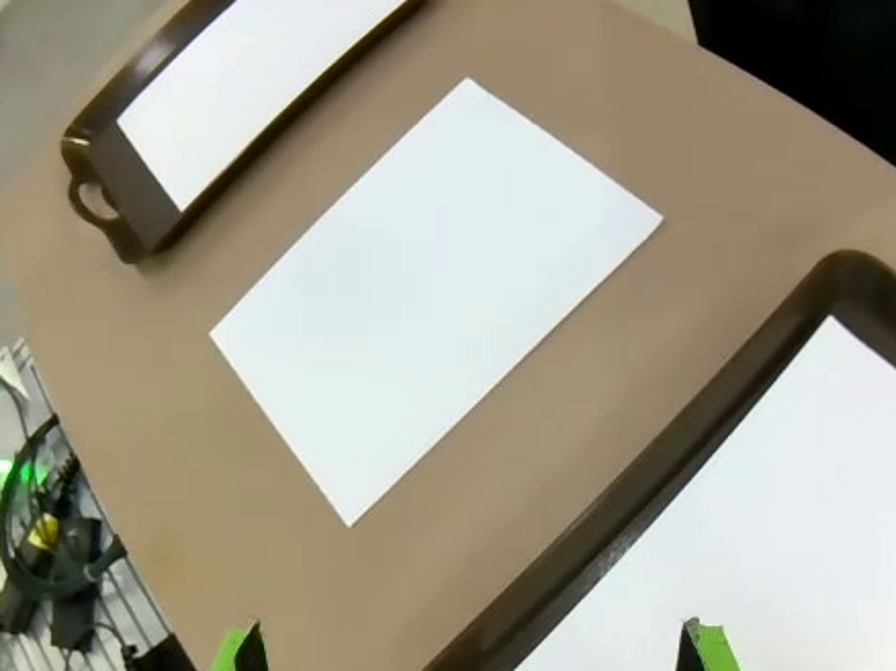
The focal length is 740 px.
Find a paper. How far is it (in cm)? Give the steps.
Position in the image: (481, 228)
Opposite edges: (277, 428), (566, 147)
Span in the image = √((566 − 277)² + (428 − 147)²) = 403 px
Actual span ≈ 29.4 cm
Distance from the camera = focal length × actual span / span in the image = 740 × 29.4 / 403 = 54.0 cm
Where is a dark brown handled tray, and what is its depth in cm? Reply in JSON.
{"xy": [113, 193], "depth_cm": 66.6}
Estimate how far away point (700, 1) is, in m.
0.659
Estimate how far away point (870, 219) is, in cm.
42.2
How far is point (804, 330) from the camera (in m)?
0.411
